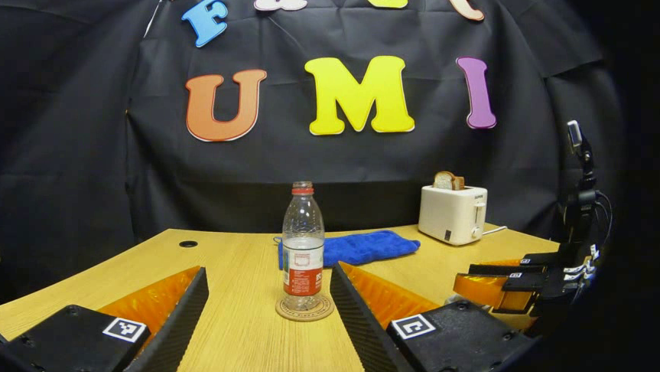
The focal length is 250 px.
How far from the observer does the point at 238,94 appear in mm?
670

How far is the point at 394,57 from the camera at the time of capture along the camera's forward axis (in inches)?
26.15

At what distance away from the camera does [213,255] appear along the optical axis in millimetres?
477

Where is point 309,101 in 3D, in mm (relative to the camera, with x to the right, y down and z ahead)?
(-53, -283, 675)

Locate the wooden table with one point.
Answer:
(259, 363)

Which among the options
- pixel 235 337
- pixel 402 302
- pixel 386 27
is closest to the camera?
pixel 402 302

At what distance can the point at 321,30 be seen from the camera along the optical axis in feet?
2.212

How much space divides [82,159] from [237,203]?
0.530m

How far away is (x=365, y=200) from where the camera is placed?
693mm

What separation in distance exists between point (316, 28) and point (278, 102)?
1.164 feet

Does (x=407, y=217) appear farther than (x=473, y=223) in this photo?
Yes

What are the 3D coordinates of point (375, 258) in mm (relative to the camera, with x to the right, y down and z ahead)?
(99, 168, 478)

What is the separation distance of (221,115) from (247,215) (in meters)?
0.362

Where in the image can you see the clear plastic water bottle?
(302, 248)

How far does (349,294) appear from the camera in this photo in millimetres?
119

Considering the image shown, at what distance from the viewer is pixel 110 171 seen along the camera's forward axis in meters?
0.533

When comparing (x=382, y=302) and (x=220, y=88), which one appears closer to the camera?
(x=382, y=302)

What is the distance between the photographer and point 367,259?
18.47 inches
